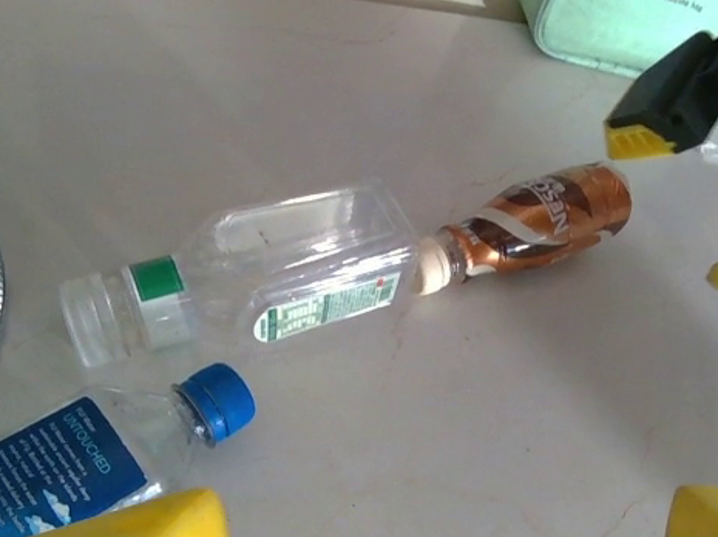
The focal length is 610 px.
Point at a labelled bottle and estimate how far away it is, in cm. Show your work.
Location: (553, 216)
Opposite edges: (506, 190), (532, 268)
Size in pixels = sqrt((532 - 506)^2 + (268 - 190)^2) = 82 px
Real size: about 5.1 cm
Depth = focal length * real size / size in pixels = 610 * 5.1 / 82 = 37.9 cm
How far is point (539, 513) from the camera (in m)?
0.314
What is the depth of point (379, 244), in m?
0.311
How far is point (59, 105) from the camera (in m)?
0.361
